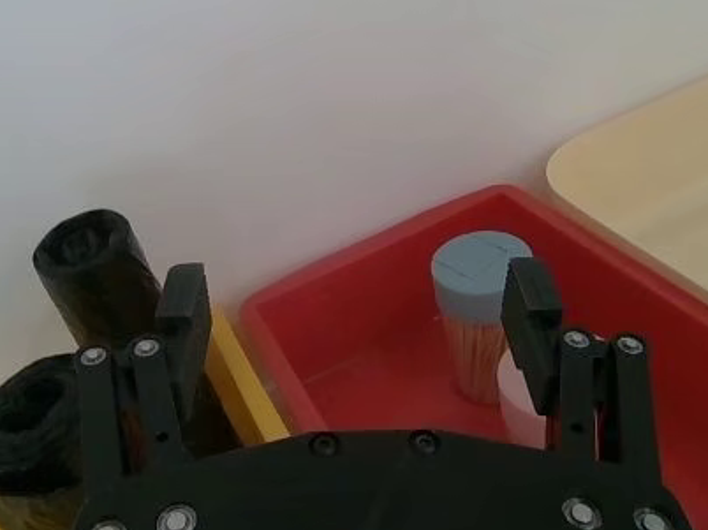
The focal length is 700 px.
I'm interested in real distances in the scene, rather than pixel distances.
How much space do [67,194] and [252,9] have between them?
0.422 ft

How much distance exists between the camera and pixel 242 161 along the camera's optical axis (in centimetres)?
36.5

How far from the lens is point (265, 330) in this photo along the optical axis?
36.9cm

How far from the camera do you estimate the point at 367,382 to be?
1.359 ft

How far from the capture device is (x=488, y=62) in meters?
0.400

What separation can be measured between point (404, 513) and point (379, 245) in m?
0.307

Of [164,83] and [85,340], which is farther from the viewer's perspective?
[164,83]

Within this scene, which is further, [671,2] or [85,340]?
[671,2]

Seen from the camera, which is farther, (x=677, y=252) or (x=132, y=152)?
(x=677, y=252)

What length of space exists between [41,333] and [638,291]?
0.306 m

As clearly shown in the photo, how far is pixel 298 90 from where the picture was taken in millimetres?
360

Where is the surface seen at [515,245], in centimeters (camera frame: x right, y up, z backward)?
(8.1, 1.0, -35.3)

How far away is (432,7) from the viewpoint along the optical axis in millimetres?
370

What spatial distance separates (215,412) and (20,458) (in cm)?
16.7

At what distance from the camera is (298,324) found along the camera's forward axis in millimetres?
402

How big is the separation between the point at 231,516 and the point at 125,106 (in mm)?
264

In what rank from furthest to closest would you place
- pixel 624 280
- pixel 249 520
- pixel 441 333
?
pixel 441 333 → pixel 624 280 → pixel 249 520

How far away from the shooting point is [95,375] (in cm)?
14.4

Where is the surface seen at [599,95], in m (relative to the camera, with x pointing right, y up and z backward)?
(0.159, 0.110, -0.447)

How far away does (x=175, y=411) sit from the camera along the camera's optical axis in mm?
142

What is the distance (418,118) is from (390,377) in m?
0.152

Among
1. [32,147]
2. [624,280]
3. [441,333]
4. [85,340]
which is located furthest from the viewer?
[441,333]

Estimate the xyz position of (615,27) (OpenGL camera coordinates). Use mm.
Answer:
(163, 149, -427)
